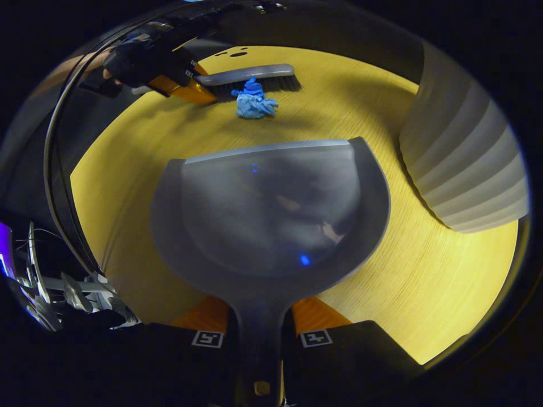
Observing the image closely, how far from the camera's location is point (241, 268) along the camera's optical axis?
14.1 centimetres

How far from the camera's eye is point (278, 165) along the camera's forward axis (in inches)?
6.54

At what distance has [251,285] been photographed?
12.3cm

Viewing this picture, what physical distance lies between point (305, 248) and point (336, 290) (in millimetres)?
51

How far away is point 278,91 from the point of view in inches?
8.67

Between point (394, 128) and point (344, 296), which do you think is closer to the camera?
point (344, 296)

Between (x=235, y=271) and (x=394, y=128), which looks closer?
(x=235, y=271)

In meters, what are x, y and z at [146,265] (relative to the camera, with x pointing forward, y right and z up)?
(0.156, -0.140, -0.079)

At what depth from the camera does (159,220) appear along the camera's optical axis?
13.6 centimetres

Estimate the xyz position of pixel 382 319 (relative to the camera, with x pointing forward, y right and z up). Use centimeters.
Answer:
(11.0, 10.8, -12.1)

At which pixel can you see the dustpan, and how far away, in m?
(270, 215), 0.156 m

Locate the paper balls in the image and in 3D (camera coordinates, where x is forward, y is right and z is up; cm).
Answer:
[253, 102], at (18.7, -1.9, 14.0)

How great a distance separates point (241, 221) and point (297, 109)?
0.173 meters

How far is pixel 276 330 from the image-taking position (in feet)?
0.249

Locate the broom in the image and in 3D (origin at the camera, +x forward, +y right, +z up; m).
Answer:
(256, 72), at (0.178, -0.015, 0.199)

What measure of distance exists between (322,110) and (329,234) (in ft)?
0.567

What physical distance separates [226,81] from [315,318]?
11.44 inches

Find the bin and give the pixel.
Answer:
(462, 164)

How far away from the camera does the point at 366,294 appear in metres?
0.123

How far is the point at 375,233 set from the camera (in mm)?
112

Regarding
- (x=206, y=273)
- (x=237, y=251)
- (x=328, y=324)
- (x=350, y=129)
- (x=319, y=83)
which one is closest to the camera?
(x=328, y=324)
